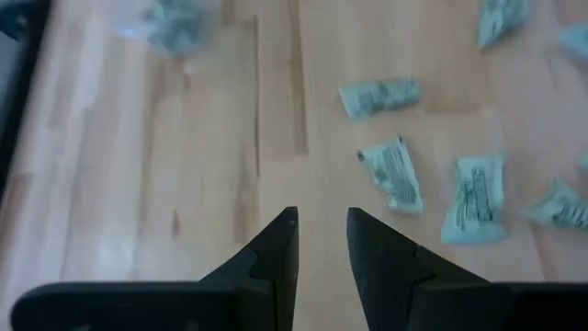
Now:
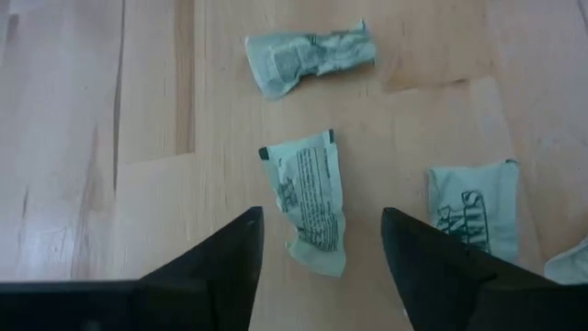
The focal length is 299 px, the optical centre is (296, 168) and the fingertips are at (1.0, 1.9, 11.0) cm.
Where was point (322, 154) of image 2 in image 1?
[397, 151]
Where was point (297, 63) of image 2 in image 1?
[371, 100]
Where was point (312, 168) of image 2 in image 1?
[393, 159]
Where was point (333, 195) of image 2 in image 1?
[408, 174]
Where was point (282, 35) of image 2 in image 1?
[361, 82]
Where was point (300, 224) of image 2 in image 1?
[392, 191]
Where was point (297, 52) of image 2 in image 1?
[371, 94]
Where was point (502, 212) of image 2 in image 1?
[494, 178]
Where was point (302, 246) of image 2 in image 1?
[396, 202]
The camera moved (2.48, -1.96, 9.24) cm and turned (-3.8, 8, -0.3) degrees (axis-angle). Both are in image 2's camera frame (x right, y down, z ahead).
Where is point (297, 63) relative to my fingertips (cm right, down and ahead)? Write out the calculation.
In image 1: (371, 100)
Lens distortion: small
Without the rotation = (371, 100) rotated by (3.8, -8, 0.3) degrees = (329, 81)
Disparity in x = 329 − 297 = 32 px
Pixels from centre = 329 − 296 = 33 px
Depth = (focal length × move right − pixels from centre × move ahead) ÷ disparity = (299 × 2.48 − 33 × 9.24) ÷ 32 = (741.52 − 304.92) ÷ 32 = 436.6 ÷ 32 = 13.6 cm
Right of the camera = (x − centre x) × depth ÷ focal length = (297 − 296) × 13.6 ÷ 299 = 0.0 cm
Down from the camera = (y − centre y) × depth ÷ focal length = (63 − 168) × 13.6 ÷ 299 = -4.8 cm
Offset = (right, down, depth) − fingertips = (0.0, -4.8, 13.6) − (1.0, 1.9, 11.0) = (-1.0, -6.7, 2.6) cm
If I closed now, would that point be between the fingertips? no
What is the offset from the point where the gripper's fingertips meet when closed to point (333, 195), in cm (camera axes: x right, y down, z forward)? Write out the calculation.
In image 1: (408, 174)
Lens distortion: small
Without the rotation = (408, 174) rotated by (3.8, -8, 0.3) degrees = (363, 155)
Disparity in y = 155 − 195 = -40 px
Pixels from centre = 155 − 168 = -13 px
Depth = (focal length × move down − pixels from centre × move ahead) ÷ disparity = (299 × (-1.96) − (-13) × 9.24) ÷ (-40) = (-586.04 − (-120.12)) ÷ (-40) = -465.92 ÷ (-40) = 11.6 cm
Right of the camera = (x − centre x) × depth ÷ focal length = (333 − 296) × 11.6 ÷ 299 = 1.4 cm
Down from the camera = (y − centre y) × depth ÷ focal length = (195 − 168) × 11.6 ÷ 299 = 1.0 cm
Offset = (right, down, depth) − fingertips = (1.4, 1.0, 11.6) − (1.0, 1.9, 11.0) = (0.4, -0.9, 0.6) cm
If I closed now, would that point be between the fingertips? maybe
